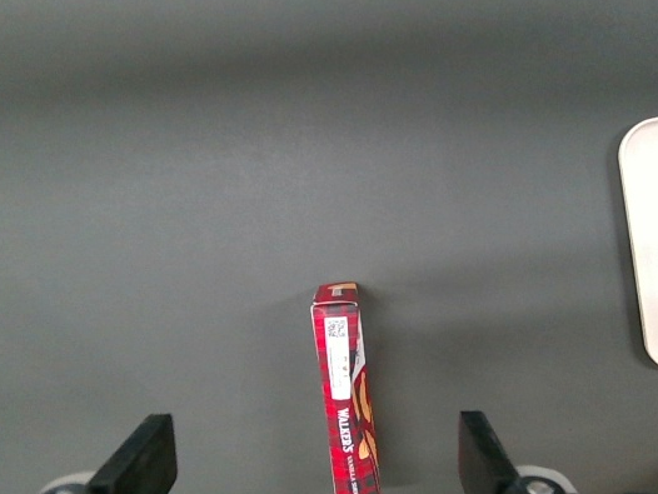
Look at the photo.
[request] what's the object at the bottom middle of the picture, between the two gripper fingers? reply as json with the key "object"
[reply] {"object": "walkers biscuit box"}
[request] How much distance lies between pixel (494, 282) and the box @ (352, 410), point to point, in cm? Digits only.
[reply] 21.1
[request] Please report the distance between the lens and the box @ (352, 410). [cm] Digits only.
[reply] 41.4
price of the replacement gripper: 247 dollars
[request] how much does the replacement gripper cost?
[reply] the replacement gripper costs 247 dollars.
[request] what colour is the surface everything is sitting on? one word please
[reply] grey
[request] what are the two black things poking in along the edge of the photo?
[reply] the gripper's fingers
[request] Find the real distance, not the image one, between pixel (508, 422) and pixel (95, 104). [cm] Digits only.
[reply] 56.2
